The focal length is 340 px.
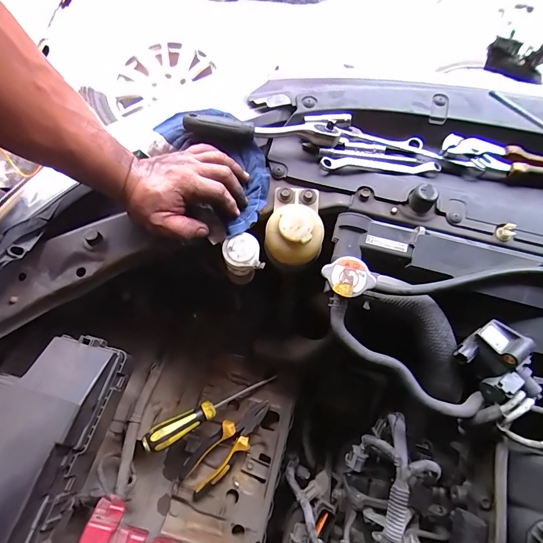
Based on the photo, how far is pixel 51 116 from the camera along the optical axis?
298 mm

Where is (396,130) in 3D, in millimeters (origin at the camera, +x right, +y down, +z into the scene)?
(181, -204, 495)

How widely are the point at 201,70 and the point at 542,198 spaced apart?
146.1 centimetres

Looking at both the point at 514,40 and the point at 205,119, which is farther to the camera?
the point at 514,40

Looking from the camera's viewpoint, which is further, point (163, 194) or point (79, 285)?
point (79, 285)

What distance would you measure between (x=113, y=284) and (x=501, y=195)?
21.88 inches

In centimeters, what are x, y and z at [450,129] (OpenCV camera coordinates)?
(24.7, -19.6, 47.0)

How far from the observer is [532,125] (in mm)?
456

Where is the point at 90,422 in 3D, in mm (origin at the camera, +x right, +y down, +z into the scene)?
(-198, 165, 373)

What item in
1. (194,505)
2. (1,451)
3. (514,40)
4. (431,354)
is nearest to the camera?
(1,451)

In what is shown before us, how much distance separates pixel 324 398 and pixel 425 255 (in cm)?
30.3

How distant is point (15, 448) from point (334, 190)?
446 millimetres

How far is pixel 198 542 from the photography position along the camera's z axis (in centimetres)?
51.4

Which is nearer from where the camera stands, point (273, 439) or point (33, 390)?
point (33, 390)

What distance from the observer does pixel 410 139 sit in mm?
468

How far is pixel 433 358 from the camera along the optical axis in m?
0.403

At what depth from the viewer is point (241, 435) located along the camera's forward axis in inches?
21.14

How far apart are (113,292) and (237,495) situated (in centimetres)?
36.9

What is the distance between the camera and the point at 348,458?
0.415 meters

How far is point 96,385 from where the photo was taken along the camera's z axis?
0.377 metres

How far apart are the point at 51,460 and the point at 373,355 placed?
1.136ft

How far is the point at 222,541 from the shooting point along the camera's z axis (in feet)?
1.692

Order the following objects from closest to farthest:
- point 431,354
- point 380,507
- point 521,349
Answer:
1. point 521,349
2. point 431,354
3. point 380,507
